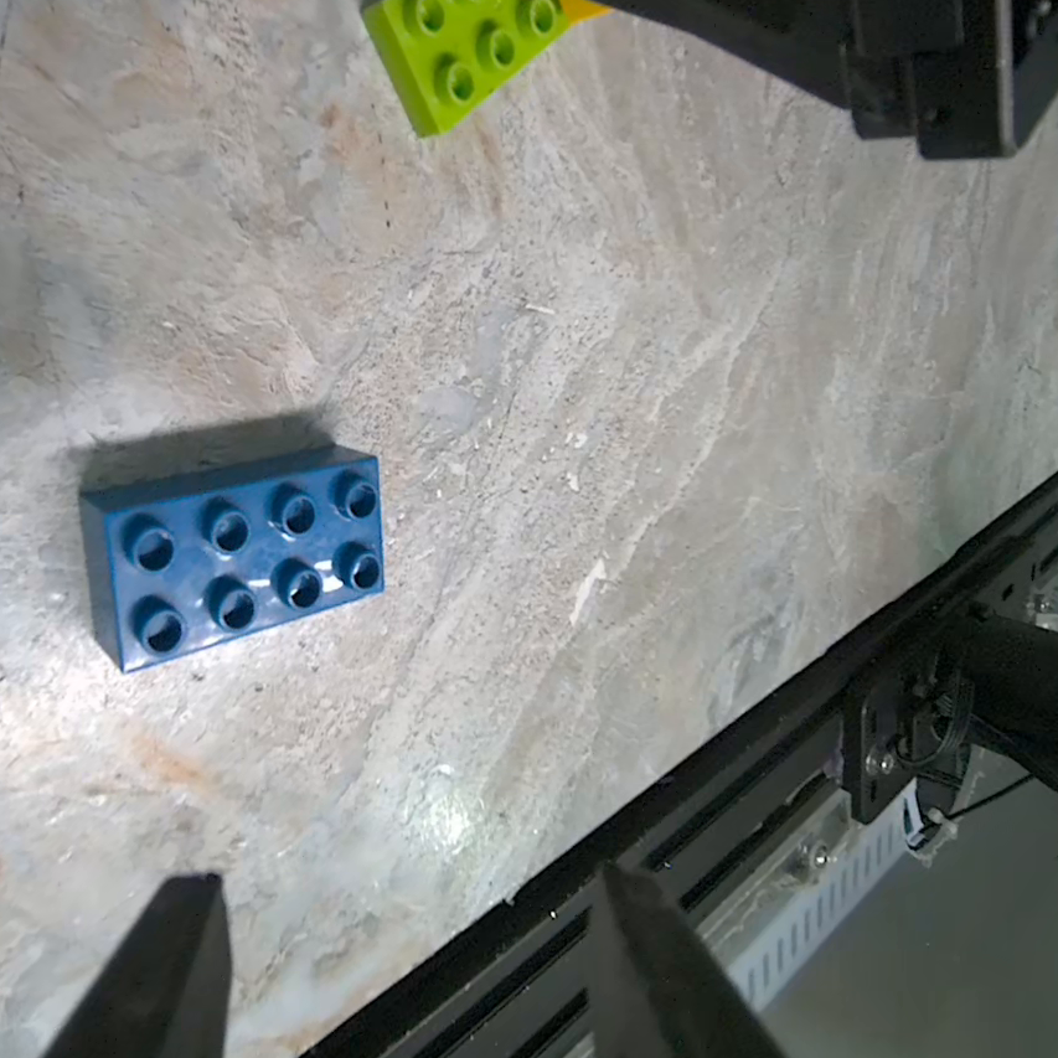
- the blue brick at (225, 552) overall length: 6.4 cm
